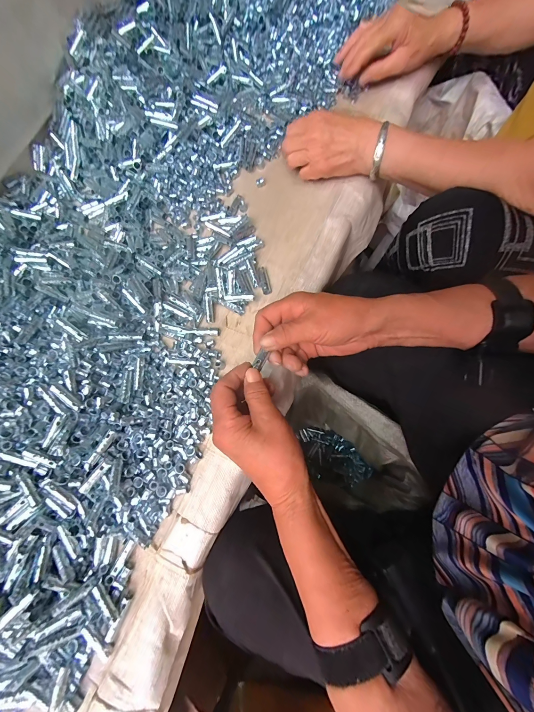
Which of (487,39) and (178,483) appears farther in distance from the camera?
(487,39)

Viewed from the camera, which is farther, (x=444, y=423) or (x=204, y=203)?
(x=204, y=203)

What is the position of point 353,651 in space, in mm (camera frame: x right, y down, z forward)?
(61, 207, 193)

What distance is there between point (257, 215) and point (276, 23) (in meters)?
0.34

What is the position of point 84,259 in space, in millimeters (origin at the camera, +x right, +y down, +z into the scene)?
(-277, -146, 416)

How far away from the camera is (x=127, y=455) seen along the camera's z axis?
31.8 cm

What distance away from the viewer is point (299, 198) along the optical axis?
0.41m

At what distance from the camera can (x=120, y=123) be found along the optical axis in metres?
0.43

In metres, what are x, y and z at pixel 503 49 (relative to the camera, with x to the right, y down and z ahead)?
(0.373, -0.483, 0.433)

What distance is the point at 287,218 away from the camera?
402 mm

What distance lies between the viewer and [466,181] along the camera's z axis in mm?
325

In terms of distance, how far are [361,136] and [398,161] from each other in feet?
0.19

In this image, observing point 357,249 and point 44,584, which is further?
point 357,249

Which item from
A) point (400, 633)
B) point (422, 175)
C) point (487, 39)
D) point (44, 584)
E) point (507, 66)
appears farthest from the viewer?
point (507, 66)

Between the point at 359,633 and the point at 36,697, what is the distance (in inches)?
12.71

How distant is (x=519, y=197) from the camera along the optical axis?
30.5 centimetres

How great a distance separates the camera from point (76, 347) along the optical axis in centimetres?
32.7

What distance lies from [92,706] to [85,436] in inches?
9.88

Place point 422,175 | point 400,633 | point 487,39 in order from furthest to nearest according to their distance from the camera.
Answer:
1. point 487,39
2. point 422,175
3. point 400,633

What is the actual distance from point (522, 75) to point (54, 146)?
78.7 cm

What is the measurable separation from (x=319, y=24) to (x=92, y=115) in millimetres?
409

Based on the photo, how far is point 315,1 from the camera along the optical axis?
1.503 feet

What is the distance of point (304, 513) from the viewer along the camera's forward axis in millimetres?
225
